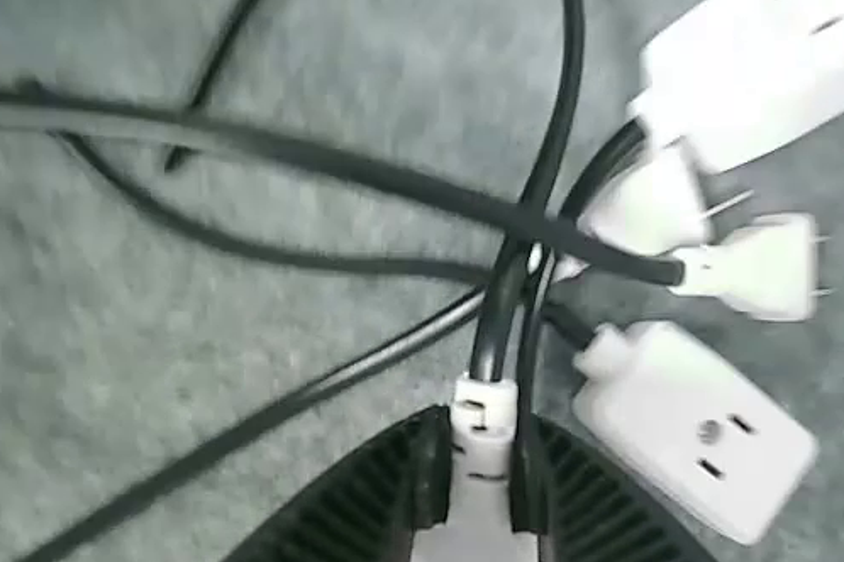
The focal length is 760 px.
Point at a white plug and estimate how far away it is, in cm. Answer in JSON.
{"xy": [665, 403], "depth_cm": 16.7}
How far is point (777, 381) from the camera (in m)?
0.191
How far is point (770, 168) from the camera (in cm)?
18.2
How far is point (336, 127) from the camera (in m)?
0.165
